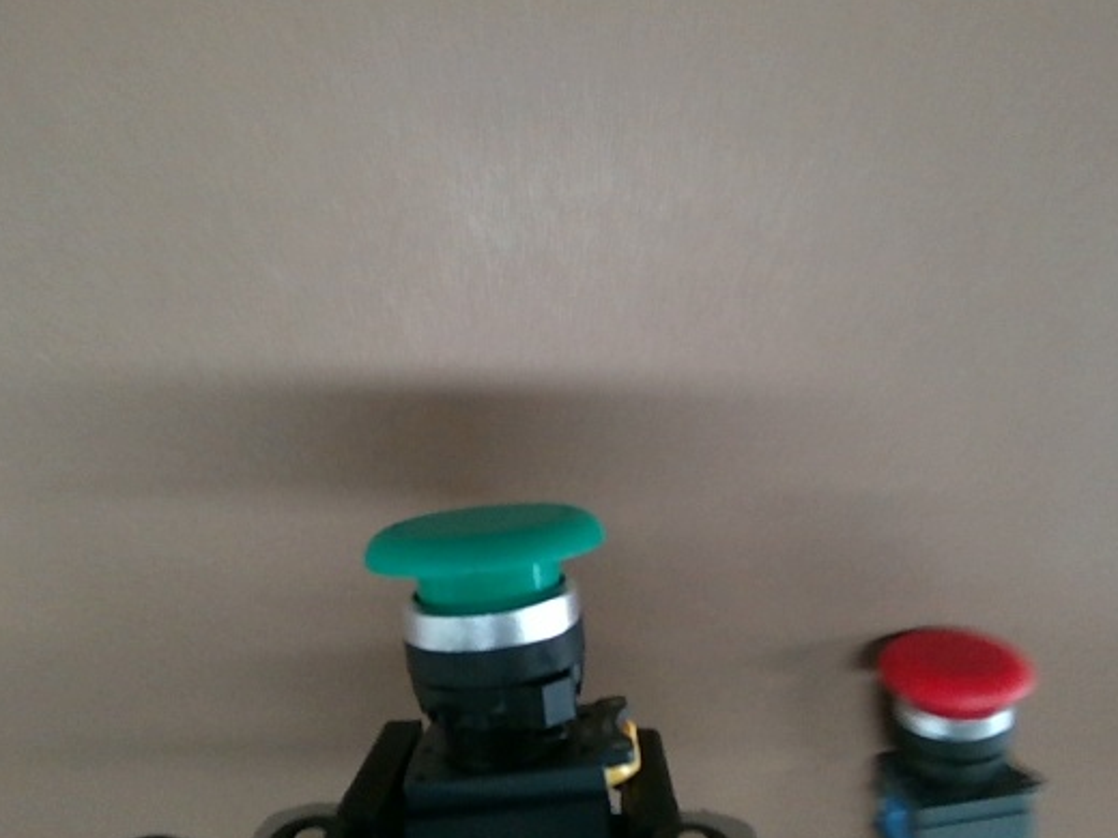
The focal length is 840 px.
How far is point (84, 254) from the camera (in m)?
0.211
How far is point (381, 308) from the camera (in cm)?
21.8
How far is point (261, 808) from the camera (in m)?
0.241
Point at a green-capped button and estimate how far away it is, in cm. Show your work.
Position in the image: (484, 546)
Endpoints: (372, 573), (600, 544)
Apparent span = sqrt((600 - 372)^2 + (573 - 544)^2) = 230 px
Real span: about 3.8 cm
Depth = focal length * real span / apparent span = 840 * 3.8 / 230 = 13.9 cm
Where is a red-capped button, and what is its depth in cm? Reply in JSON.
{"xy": [953, 708], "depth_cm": 21.8}
